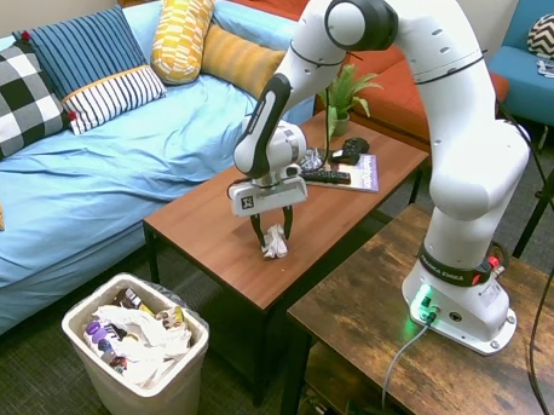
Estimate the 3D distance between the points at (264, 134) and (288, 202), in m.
0.292
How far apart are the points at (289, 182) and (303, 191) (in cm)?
5.1
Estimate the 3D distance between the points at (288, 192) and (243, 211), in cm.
12.5
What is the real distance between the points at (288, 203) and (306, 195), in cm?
5.3
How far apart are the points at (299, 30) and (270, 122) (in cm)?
18.9
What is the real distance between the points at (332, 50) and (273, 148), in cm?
25.3
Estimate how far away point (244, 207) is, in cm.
120.4
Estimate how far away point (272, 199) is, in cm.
122.1
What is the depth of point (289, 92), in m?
0.946
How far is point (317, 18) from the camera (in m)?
0.878
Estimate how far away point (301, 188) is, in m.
1.235
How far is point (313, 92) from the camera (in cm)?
96.5
